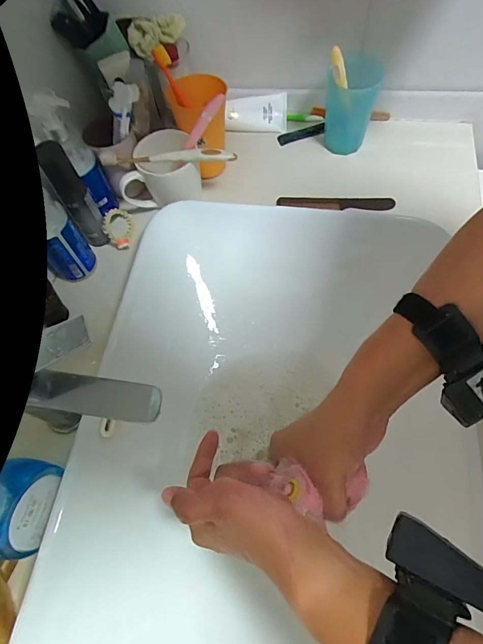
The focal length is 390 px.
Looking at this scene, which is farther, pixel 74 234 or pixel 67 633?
pixel 74 234

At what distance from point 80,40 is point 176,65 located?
125mm

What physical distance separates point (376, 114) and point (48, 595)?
78.6cm

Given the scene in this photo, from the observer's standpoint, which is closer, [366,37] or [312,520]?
[312,520]

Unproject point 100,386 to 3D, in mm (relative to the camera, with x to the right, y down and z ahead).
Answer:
(-132, 61, 368)

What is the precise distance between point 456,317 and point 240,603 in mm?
357

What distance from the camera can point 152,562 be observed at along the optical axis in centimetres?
42.0

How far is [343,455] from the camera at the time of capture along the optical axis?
1.039 ft

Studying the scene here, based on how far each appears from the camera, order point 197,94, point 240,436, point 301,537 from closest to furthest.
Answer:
point 301,537 → point 240,436 → point 197,94

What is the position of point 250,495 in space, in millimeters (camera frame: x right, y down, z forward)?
(7, 134, 303)

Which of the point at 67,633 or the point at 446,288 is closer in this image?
the point at 446,288

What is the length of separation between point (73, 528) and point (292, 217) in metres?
0.442

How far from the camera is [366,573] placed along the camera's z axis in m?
0.269

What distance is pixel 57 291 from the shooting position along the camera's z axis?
21.78 inches

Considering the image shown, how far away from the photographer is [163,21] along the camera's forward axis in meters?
0.540

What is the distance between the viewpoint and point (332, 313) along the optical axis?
0.541 metres

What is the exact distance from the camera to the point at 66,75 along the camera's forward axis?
1.850 feet

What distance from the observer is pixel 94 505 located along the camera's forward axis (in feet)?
1.409

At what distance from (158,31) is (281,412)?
1.790ft

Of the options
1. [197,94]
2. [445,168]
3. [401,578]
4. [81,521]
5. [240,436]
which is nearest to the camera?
[401,578]

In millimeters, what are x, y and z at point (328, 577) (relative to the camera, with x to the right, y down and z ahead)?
(58, 170, 261)

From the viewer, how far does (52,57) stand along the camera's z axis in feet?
1.782

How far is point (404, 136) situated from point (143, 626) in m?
0.777
